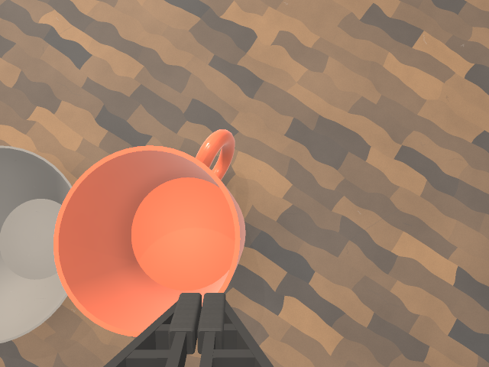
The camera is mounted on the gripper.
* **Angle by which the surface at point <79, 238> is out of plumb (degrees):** 0 deg
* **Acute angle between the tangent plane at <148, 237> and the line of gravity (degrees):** 90 deg
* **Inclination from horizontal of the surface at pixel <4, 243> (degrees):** 0 deg
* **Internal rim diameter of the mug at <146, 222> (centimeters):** 9.3 cm
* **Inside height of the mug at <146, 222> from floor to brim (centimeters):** 9.7 cm
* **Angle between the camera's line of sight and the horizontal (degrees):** 83 deg
